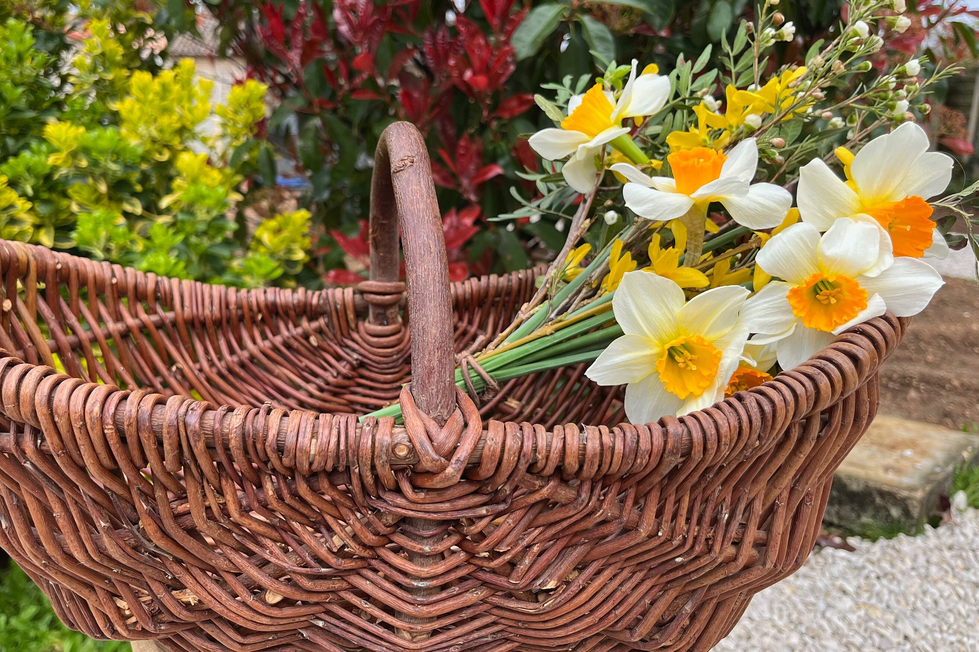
> the depth at the surface at (424, 229)?
about 16.5 inches
> how far apart the white daffodil flower @ (831, 286) and the basket handle @ (422, 260)
about 7.2 inches
> How far does the daffodil petal @ (905, 285) lie from the point of view of this shot?
about 16.1 inches
